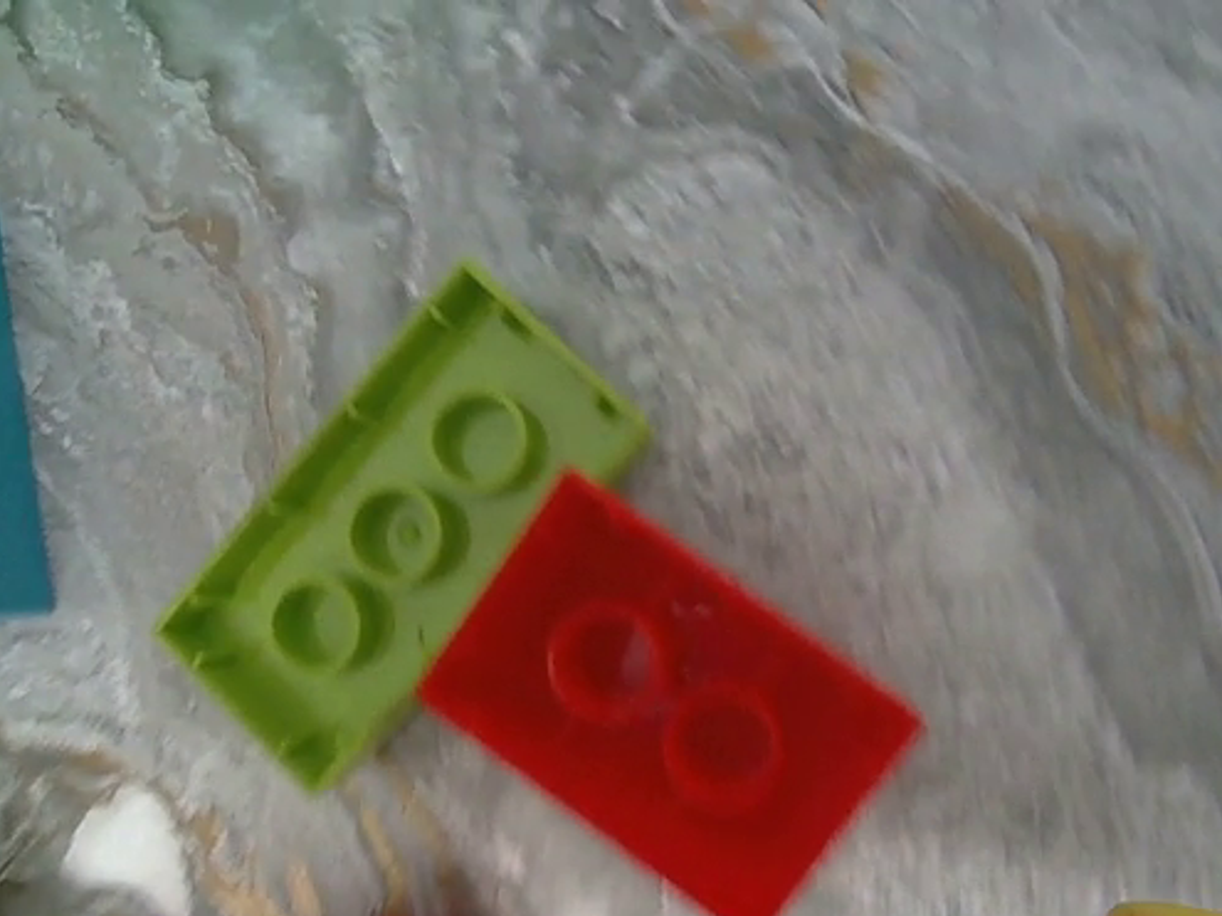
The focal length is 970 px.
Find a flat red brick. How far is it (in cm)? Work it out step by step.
Location: (670, 704)
Edges: (490, 585), (841, 832)
Span in the image = √((841 − 490)² + (832 − 585)²) = 429 px
Actual span ≈ 4.7 cm
Distance from the camera = focal length × actual span / span in the image = 970 × 4.7 / 429 = 10.6 cm
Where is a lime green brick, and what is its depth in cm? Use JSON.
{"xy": [398, 556], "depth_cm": 12.6}
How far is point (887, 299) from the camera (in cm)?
12.3
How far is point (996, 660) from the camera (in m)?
0.122
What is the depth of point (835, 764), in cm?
10.3
